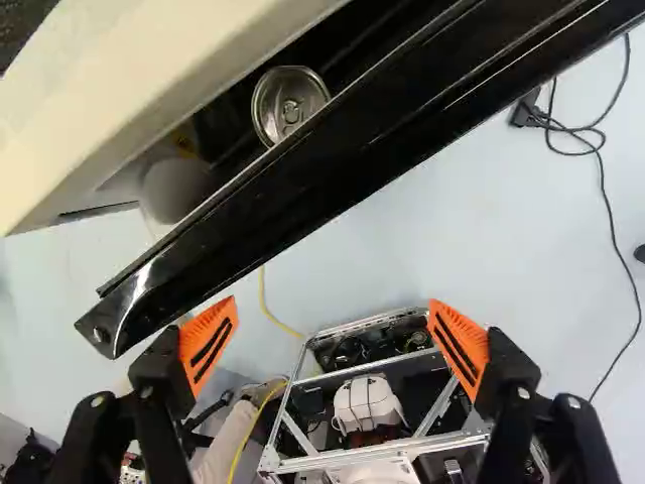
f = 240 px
Question: What's the spatial distance between the surface at (549, 345) and the surface at (441, 245) (millimeters)? Just the number.
Answer: 661

Question: Tell me which of the surface at (224, 384) and the surface at (399, 301) is more distant from the lens.
Answer: surface at (224, 384)

Question: How far away does the surface at (164, 116) sit from the point where this was shot (millimeters)? Just the number.
Answer: 106

Question: Let me know the depth of the surface at (441, 245). Answer in millimeters. Just the number.
Answer: 905

Question: Which is more close to camera, the surface at (549, 345) or the surface at (172, 23)?
Answer: surface at (172, 23)

Question: Determine whether the surface at (61, 113) is positioned at a distance of less than 70mm from the camera.
Answer: no

